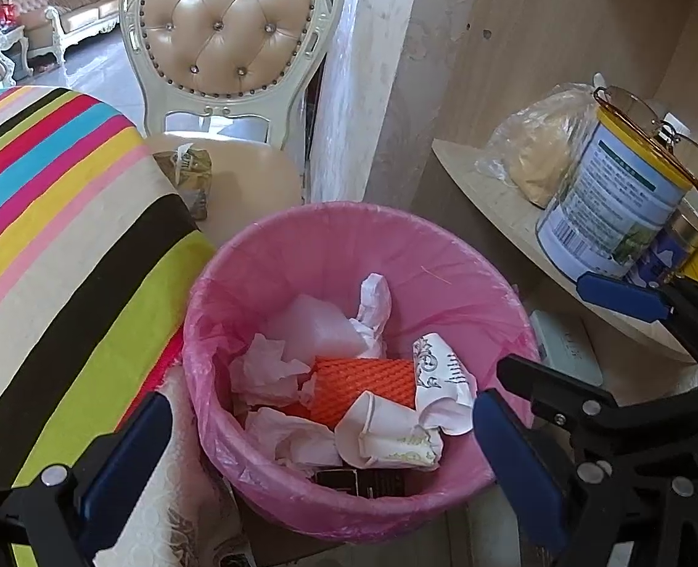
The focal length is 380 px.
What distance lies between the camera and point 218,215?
0.653 m

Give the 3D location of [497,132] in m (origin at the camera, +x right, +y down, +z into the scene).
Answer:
(0.155, -0.155, 0.350)

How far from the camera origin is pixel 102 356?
0.192 meters

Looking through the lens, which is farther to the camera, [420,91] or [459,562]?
[459,562]

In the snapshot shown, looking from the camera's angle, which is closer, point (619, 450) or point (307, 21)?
point (619, 450)

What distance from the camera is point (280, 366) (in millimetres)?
319

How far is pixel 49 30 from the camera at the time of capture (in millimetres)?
2048

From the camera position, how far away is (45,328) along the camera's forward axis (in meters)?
0.191

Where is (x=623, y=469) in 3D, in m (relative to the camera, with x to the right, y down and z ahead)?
(0.062, 0.040, 0.060)

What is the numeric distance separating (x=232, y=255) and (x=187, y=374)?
0.093 m

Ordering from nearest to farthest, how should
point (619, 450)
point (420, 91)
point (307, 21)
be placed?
point (619, 450) → point (420, 91) → point (307, 21)

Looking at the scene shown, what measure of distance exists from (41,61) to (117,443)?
4.211 m

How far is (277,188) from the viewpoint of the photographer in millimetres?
784

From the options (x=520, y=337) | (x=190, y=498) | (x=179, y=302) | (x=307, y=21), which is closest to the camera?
(x=190, y=498)

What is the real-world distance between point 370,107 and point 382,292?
276mm

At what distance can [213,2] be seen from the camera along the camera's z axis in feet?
2.108

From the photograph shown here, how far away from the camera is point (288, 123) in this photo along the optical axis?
0.881 metres

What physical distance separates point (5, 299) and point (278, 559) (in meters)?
0.334

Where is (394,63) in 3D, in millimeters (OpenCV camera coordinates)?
(53, -242, 368)

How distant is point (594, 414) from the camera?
10.2 cm

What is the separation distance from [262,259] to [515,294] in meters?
0.198

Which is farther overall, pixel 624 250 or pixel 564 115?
pixel 564 115

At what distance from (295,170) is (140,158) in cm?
57.8
